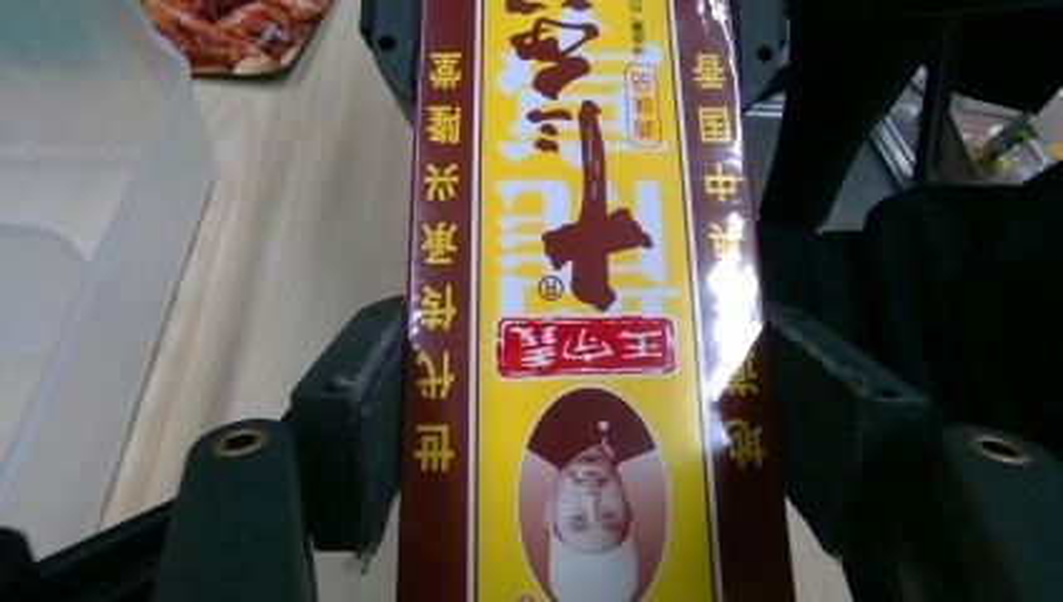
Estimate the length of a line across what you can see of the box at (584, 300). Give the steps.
Physical size ≈ 5.5 cm
Edges: (409, 300), (758, 300)
Apparent size = 758 − 409 = 349 px
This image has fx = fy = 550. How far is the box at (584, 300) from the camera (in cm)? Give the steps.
Distance = focal length × physical size / apparent size = 550 × 5.5 / 349 = 8.7 cm
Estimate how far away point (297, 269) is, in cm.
22.0
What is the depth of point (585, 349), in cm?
8.4
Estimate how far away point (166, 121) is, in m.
0.188
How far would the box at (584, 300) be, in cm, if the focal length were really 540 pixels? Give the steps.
Distance = focal length × physical size / apparent size = 540 × 5.5 / 349 = 8.5 cm
